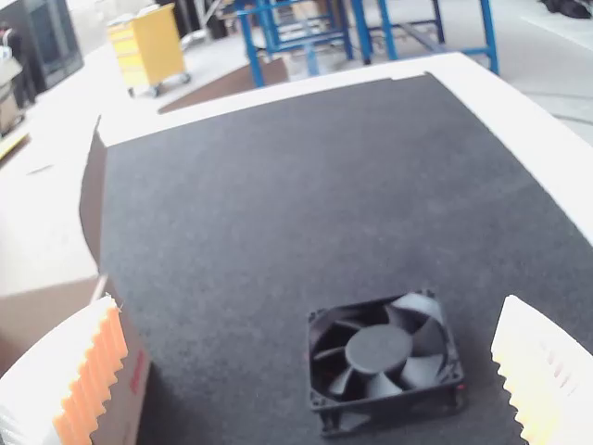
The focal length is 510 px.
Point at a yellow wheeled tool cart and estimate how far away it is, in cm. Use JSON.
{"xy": [145, 39], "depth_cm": 468.4}
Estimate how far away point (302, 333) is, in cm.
39.0
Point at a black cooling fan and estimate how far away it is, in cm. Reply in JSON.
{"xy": [385, 366], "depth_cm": 30.2}
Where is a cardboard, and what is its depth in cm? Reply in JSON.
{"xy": [50, 210], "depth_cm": 39.1}
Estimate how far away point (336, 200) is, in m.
0.558
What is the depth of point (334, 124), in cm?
76.1
